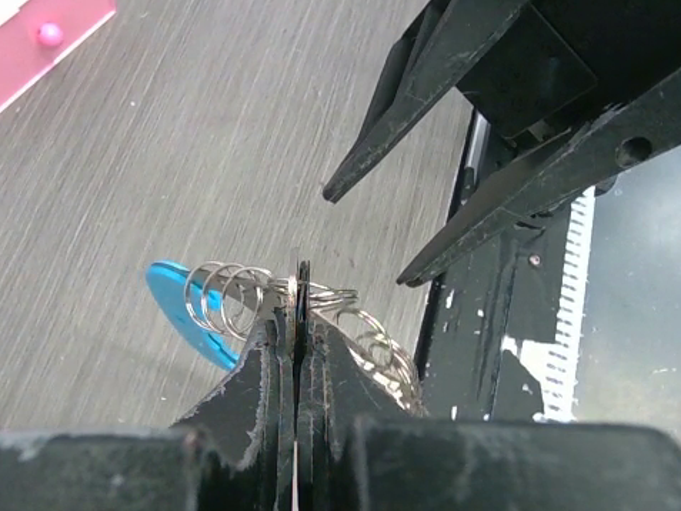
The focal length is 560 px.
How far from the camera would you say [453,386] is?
44.5 cm

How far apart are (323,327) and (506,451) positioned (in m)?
0.105

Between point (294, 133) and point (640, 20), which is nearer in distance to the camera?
point (640, 20)

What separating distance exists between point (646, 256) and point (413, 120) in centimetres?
43.9

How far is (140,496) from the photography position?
0.103 ft

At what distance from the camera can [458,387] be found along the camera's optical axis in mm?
446

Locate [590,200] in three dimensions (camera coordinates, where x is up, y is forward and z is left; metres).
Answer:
(0.052, 0.538, -0.235)

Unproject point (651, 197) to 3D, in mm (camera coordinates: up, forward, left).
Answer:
(56, 555, -301)

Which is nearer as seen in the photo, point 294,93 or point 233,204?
point 233,204

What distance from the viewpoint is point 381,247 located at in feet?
1.558

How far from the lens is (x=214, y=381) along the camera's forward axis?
16.01 inches

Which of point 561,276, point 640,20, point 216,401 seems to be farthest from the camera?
point 561,276

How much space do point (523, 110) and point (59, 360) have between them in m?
0.346

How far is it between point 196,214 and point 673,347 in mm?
428

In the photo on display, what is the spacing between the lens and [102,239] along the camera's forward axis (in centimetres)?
42.4

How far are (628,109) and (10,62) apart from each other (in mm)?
435

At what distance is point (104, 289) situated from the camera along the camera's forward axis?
1.349 ft

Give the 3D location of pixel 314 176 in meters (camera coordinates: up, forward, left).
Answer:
(0.068, 0.484, 0.022)

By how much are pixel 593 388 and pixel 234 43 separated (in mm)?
435

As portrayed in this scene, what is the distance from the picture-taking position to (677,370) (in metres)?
0.495

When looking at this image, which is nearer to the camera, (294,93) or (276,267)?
(276,267)

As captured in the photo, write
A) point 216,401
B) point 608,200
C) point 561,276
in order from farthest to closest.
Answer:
point 608,200, point 561,276, point 216,401

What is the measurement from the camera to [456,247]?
18.8 centimetres
